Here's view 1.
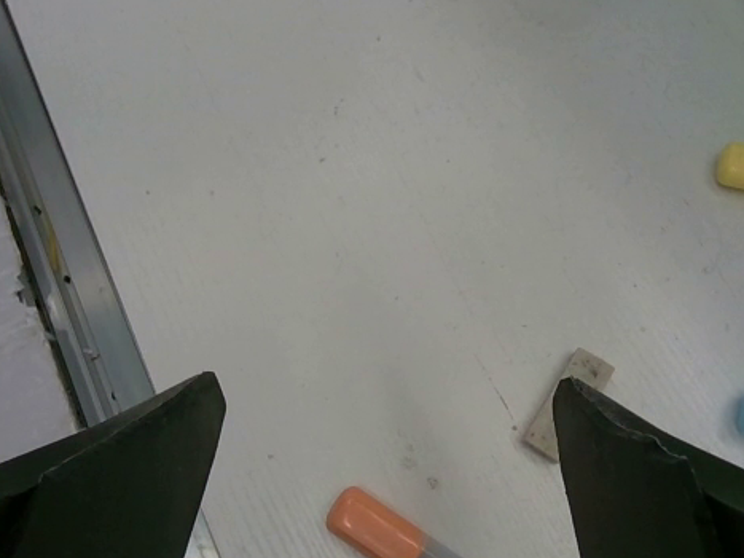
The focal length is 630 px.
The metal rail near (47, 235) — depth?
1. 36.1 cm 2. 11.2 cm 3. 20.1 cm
1
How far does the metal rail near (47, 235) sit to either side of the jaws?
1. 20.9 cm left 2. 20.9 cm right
1
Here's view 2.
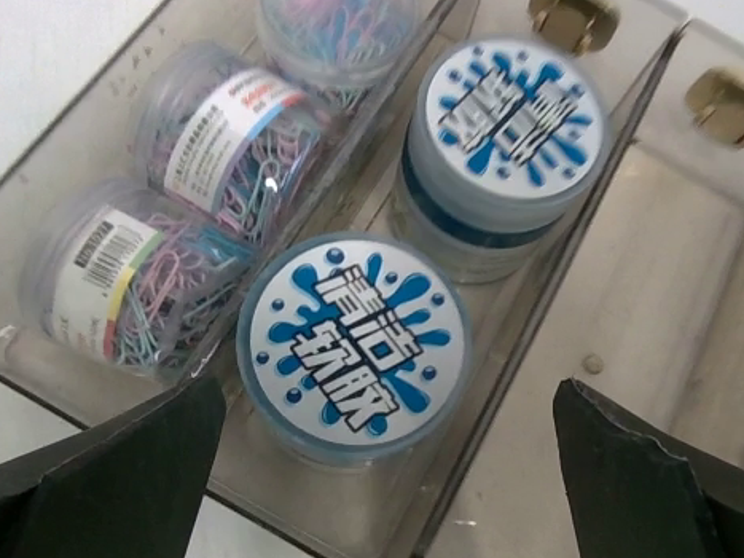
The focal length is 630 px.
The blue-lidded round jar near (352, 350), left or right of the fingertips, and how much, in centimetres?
1.0 cm left
